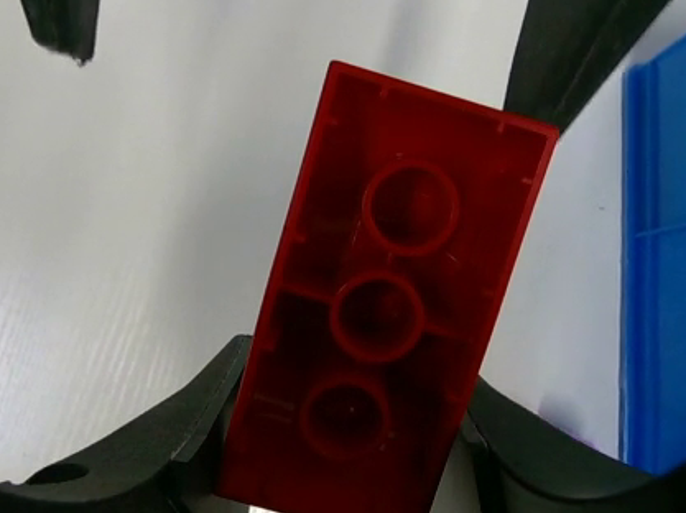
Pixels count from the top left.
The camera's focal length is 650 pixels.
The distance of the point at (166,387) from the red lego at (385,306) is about 21.7 centimetres.
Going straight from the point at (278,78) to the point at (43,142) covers 10.9 centimetres.
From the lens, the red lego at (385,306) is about 9.1 centimetres away.
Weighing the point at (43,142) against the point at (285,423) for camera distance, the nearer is the point at (285,423).
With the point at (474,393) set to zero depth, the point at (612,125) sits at 21.6 centimetres.
